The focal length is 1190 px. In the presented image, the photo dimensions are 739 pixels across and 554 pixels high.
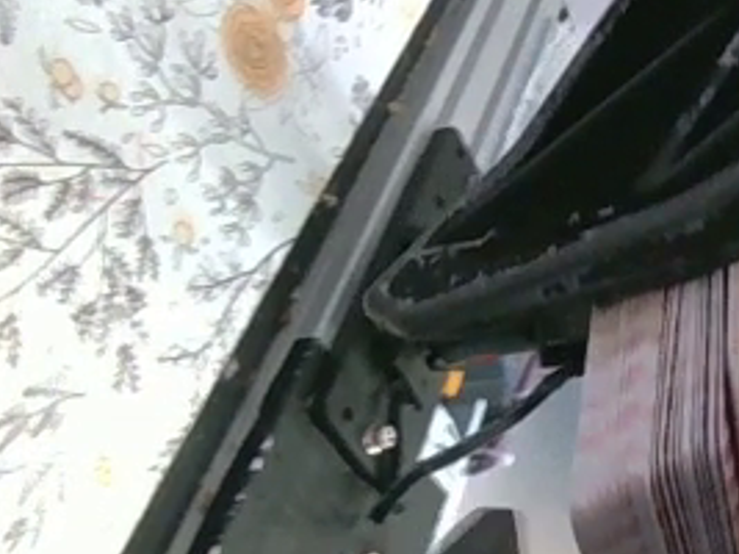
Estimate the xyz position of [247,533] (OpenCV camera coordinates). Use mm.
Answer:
(-43, 97, 467)

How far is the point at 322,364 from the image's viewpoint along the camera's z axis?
1.687 ft

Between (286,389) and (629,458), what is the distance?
0.39 m

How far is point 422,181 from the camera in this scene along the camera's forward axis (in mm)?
599

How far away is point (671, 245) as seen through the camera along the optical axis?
12.8 cm

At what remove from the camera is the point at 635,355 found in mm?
127

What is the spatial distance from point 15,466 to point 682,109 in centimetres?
29.5

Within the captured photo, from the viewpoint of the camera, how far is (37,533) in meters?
0.39

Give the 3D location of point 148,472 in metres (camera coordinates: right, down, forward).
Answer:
(-0.072, 0.068, 0.434)

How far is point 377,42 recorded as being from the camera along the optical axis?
1.993ft

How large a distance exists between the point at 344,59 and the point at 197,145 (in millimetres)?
120

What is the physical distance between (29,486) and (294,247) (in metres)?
0.17

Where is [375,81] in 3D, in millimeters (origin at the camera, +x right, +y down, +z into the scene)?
(6, -93, 598)

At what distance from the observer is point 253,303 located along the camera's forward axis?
495 mm

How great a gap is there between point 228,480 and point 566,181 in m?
0.34

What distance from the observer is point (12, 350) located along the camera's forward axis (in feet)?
1.30

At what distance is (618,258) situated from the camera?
0.13m
